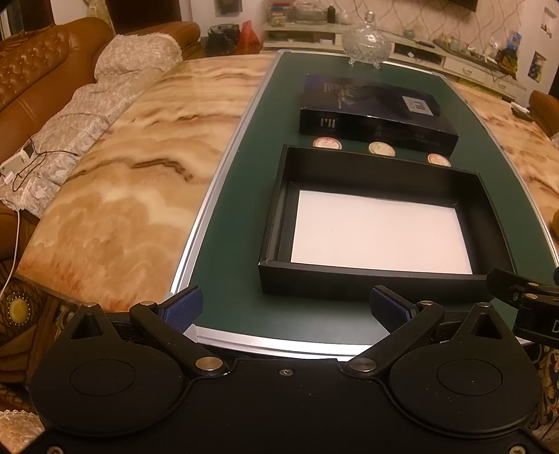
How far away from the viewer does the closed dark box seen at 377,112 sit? about 36.8 centimeters
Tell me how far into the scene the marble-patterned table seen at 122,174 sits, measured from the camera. about 37.3 centimeters
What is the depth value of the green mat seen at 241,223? about 29.9 centimeters
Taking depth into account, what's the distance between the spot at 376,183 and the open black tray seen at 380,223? about 5.5 centimeters
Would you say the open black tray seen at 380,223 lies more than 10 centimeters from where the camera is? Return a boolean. true
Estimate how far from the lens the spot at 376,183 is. about 31.5 centimeters
